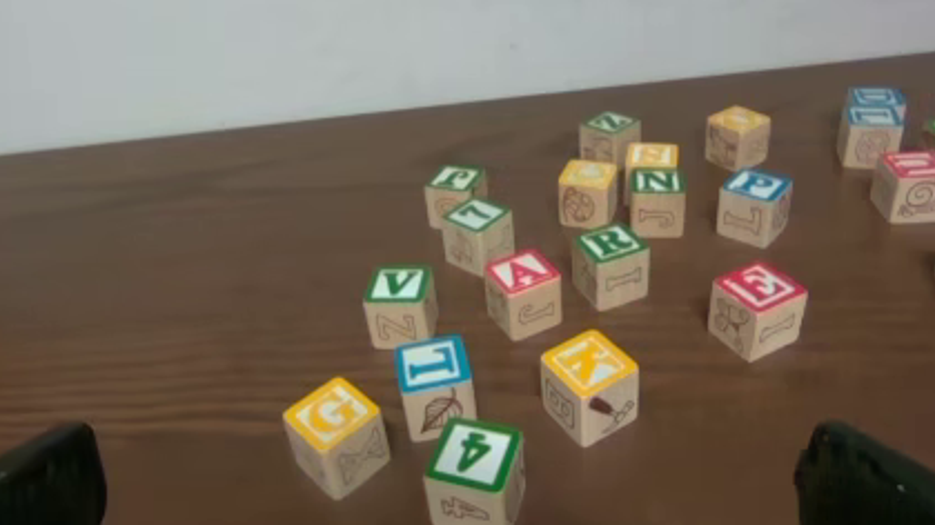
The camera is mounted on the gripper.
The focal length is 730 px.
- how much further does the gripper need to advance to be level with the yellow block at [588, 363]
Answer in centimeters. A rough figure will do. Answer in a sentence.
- The yellow block at [588, 363] lies ahead of the gripper tips, along the gripper axis, by 17 cm.
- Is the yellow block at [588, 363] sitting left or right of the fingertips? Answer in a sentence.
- Relative to the end effector, the yellow block at [588, 363] falls on the right.
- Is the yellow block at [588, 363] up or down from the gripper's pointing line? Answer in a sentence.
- In gripper coordinates, the vertical direction toward the yellow block at [588, 363] is down.
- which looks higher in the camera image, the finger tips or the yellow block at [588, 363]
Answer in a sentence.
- The yellow block at [588, 363] is higher in the camera image.
